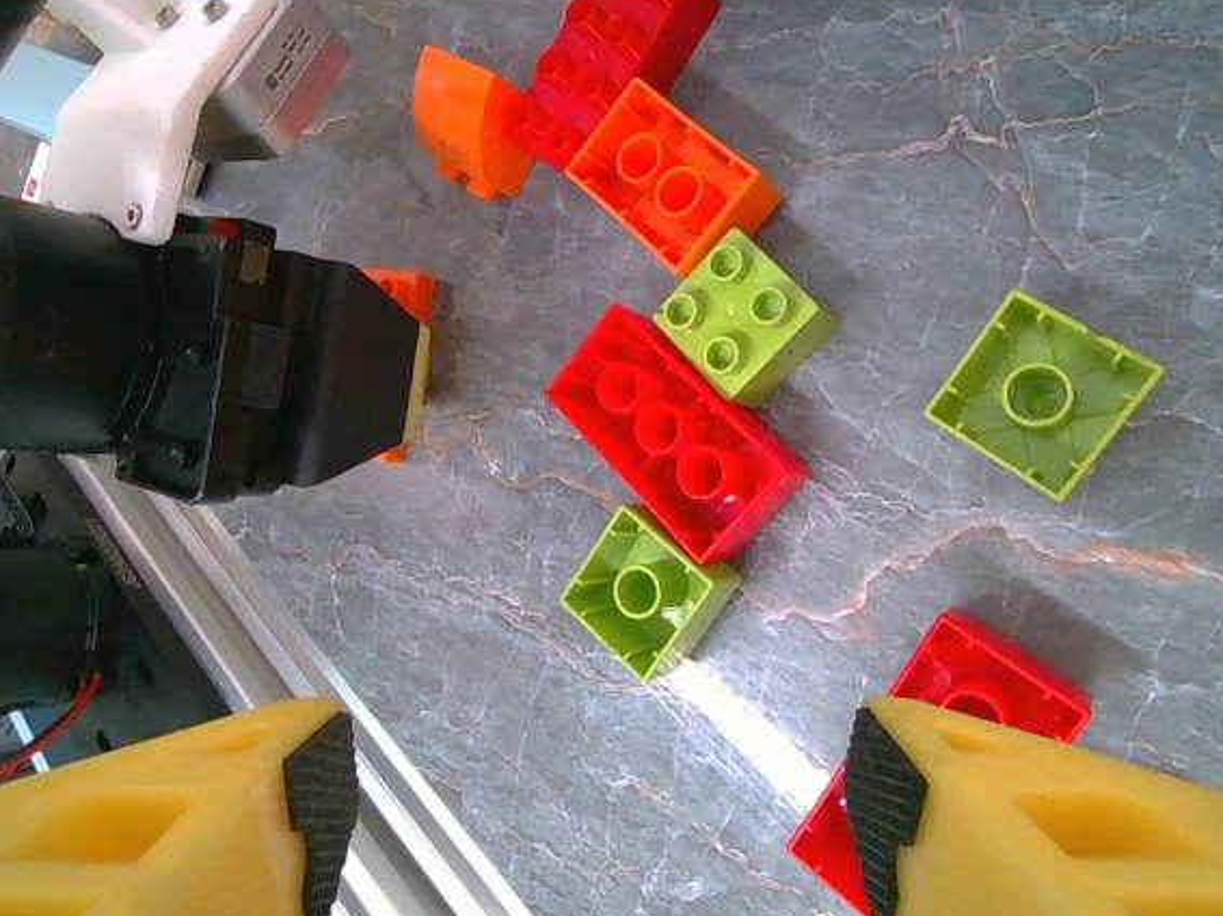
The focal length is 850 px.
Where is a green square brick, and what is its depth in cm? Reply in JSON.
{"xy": [1042, 394], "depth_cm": 17.1}
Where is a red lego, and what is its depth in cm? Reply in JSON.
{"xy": [701, 459], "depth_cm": 20.7}
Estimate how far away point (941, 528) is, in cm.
19.5
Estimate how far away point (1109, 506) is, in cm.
17.9
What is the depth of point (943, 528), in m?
0.195
